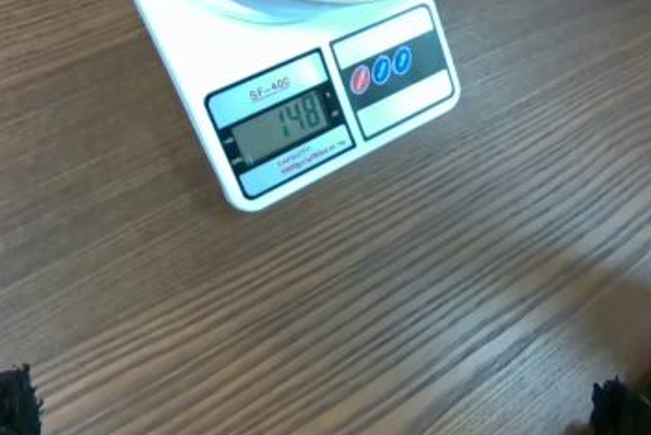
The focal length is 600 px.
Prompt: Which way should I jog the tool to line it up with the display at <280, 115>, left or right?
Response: left

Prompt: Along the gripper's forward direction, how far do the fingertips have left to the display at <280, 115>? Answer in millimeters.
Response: 214 millimeters

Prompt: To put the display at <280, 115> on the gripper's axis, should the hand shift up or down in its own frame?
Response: down

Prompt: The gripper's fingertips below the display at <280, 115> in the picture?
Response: yes

